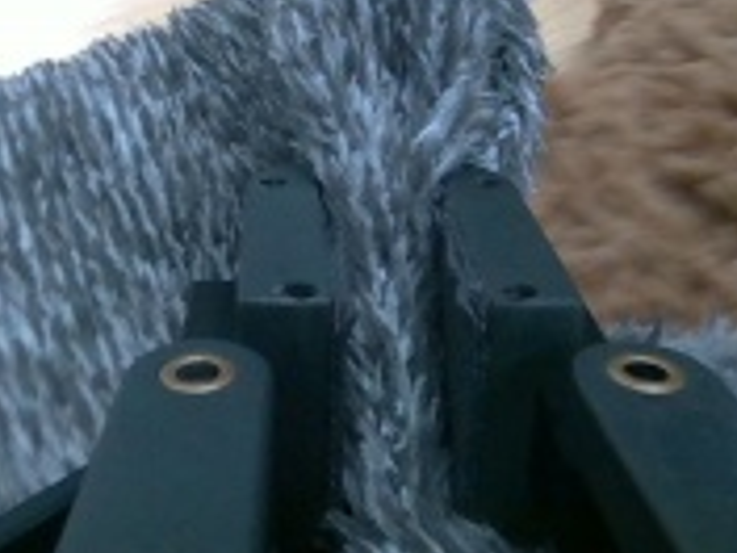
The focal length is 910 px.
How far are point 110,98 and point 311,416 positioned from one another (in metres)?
0.09

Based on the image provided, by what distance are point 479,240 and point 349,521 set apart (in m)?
0.03

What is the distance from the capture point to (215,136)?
14.6 centimetres

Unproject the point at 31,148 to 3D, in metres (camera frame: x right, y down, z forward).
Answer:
(-0.059, -0.022, 0.154)

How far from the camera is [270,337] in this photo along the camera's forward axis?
8.5 cm

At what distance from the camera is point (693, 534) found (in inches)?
2.38

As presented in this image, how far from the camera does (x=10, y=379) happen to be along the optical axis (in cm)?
12.5

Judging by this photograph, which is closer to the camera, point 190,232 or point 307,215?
point 307,215

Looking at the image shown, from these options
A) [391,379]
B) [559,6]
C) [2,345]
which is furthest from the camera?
[559,6]

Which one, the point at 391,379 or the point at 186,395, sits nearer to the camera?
the point at 186,395

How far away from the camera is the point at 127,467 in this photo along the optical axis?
0.07 metres

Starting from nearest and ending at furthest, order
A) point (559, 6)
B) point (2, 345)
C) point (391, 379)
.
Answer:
point (391, 379), point (2, 345), point (559, 6)

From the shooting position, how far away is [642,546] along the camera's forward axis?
6.4cm

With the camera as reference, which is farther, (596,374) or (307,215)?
(307,215)

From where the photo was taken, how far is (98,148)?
15.2 cm

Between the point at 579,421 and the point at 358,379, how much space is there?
2.6cm

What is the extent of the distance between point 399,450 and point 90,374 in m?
0.06

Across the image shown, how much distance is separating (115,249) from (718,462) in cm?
9.7

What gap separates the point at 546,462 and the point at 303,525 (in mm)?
24

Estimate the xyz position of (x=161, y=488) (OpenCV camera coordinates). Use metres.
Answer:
(-0.015, 0.015, 0.063)

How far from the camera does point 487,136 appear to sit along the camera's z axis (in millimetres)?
117

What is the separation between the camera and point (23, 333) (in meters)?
0.13

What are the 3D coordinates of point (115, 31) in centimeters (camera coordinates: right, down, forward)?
(-8.3, -8.0, 29.0)
